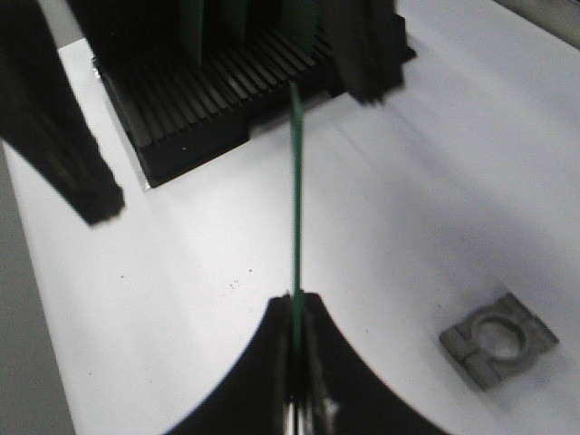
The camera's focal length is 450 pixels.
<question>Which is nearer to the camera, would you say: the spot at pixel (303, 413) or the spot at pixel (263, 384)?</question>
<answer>the spot at pixel (263, 384)</answer>
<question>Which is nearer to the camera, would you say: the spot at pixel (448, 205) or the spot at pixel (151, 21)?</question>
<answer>the spot at pixel (448, 205)</answer>
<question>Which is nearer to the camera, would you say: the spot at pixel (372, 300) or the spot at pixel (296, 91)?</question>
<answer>the spot at pixel (372, 300)</answer>
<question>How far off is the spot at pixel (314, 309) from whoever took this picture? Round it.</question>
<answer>0.10 m</answer>
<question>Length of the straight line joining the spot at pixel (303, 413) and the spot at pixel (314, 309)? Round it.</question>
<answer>0.02 m</answer>
